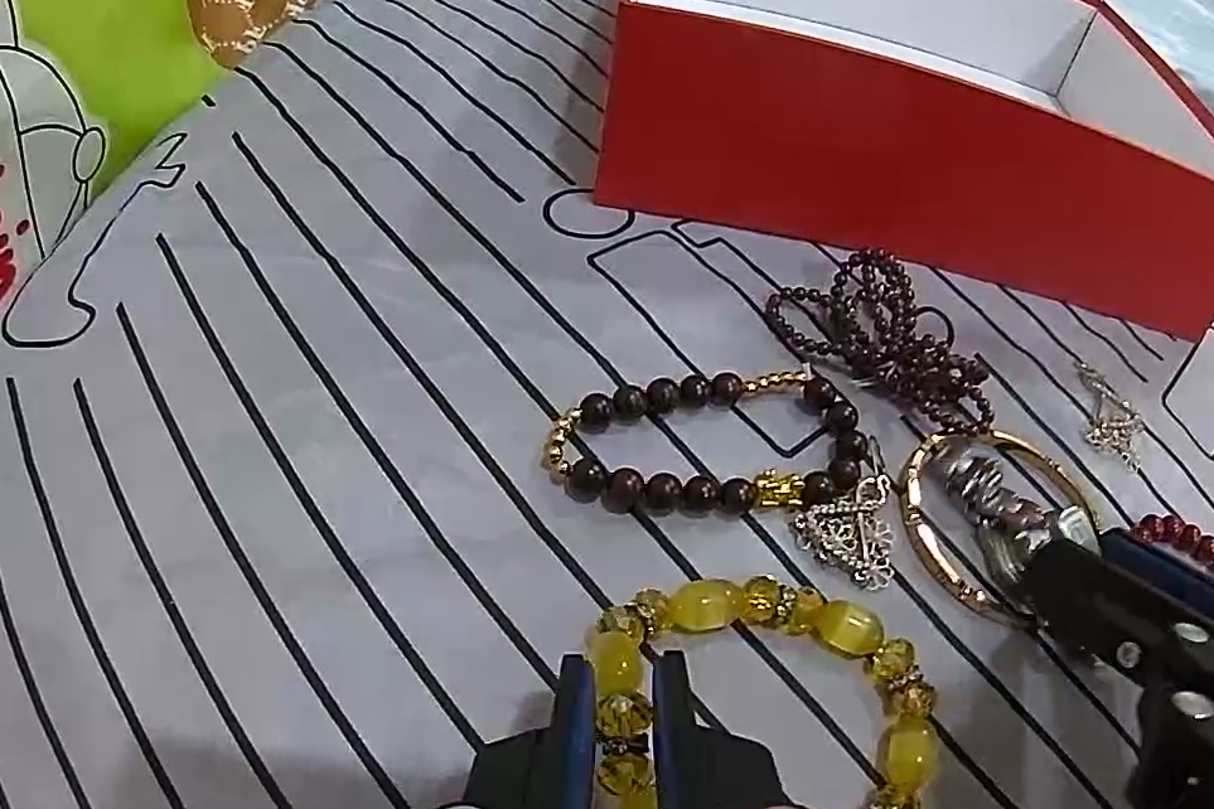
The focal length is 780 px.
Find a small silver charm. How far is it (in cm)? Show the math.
Location: (847, 534)
Opposite edges: (838, 499), (883, 587)
Size in pixels = sqrt((883 - 838)^2 + (587 - 499)^2) = 99 px
Physical size ≈ 2.2 cm
Depth = focal length * physical size / size in pixels = 780 * 2.2 / 99 = 17.3 cm
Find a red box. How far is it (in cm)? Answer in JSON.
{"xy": [820, 68], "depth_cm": 17.0}
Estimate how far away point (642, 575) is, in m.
0.158
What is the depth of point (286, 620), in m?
0.141
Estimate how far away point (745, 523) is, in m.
0.167
